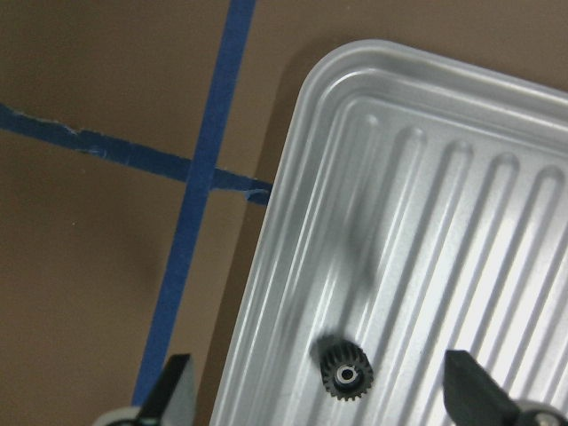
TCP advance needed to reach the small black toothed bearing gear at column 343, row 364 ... 0.01 m.
